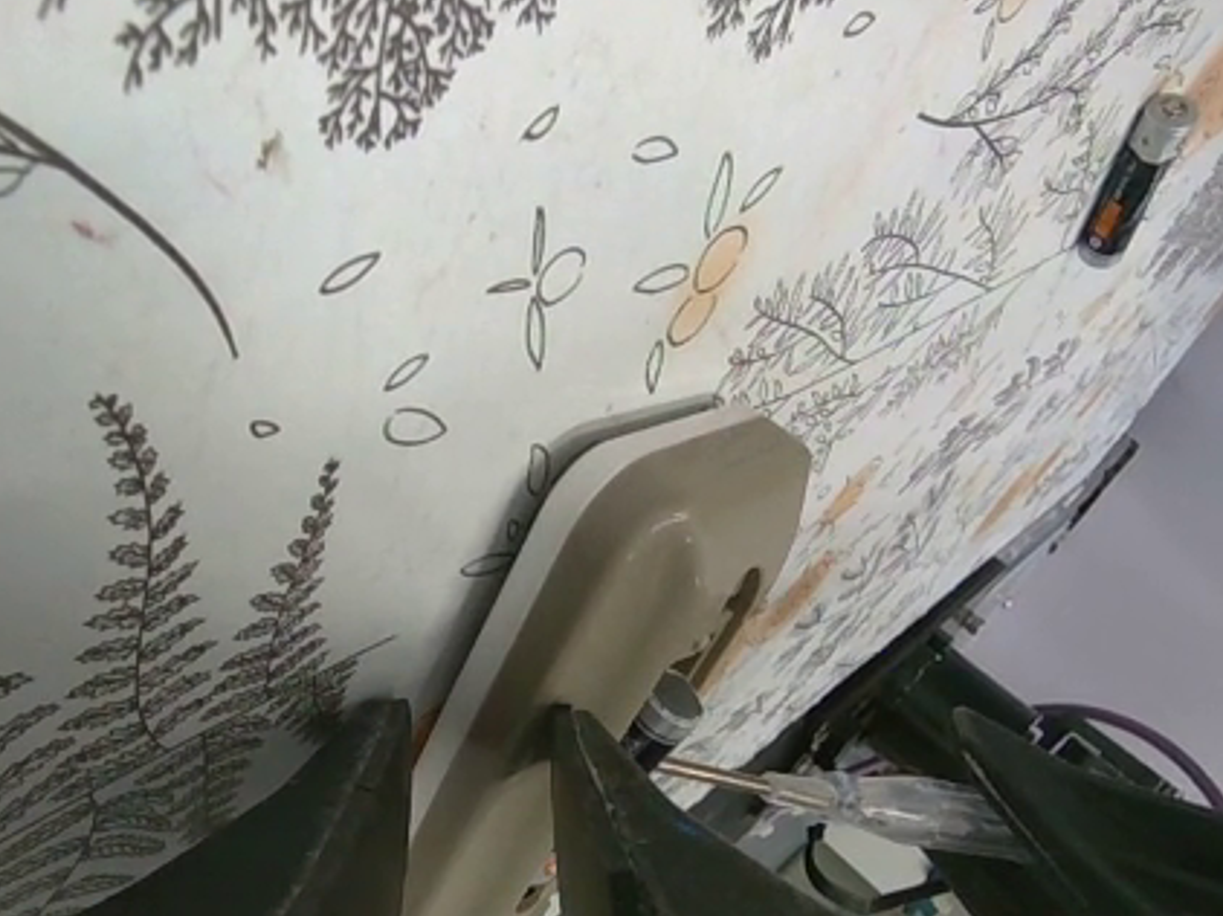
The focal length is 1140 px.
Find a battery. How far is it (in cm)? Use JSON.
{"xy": [1169, 117], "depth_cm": 22.2}
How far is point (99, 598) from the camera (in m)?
0.094
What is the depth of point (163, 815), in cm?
12.5
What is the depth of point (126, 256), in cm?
7.3
